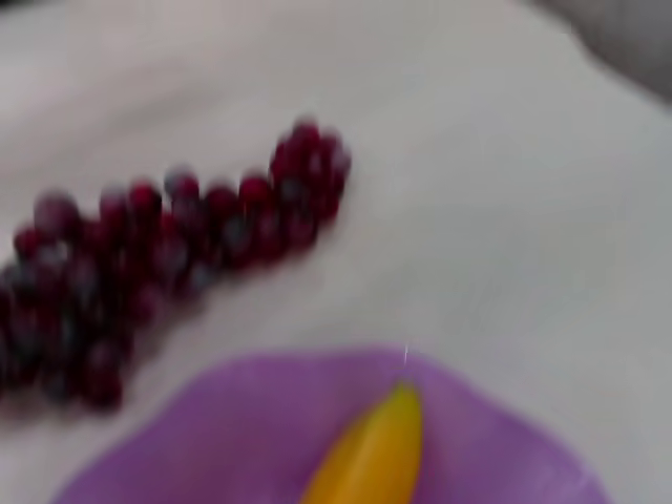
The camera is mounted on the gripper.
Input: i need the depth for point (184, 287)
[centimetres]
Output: Point (184, 287) sits about 31.4cm away.
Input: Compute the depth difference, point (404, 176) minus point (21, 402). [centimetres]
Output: Depth difference is 11.3cm.
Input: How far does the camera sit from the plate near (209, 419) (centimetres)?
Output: The plate near (209, 419) sits about 23.6cm away.
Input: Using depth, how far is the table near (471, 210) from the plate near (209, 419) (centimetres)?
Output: Straight line: 21.6cm.
